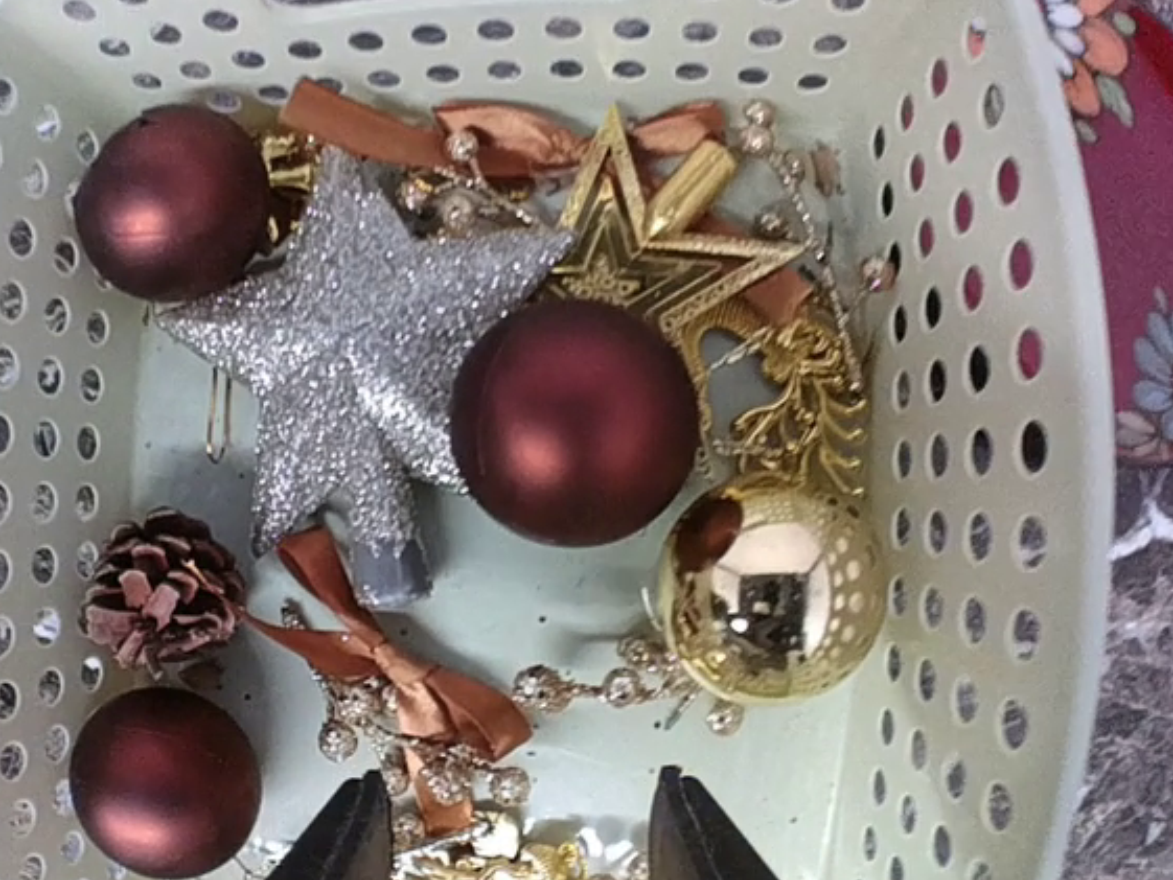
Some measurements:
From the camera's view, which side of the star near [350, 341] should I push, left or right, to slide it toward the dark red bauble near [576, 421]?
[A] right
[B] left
[B] left
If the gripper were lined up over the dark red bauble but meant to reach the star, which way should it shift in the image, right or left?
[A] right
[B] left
[B] left
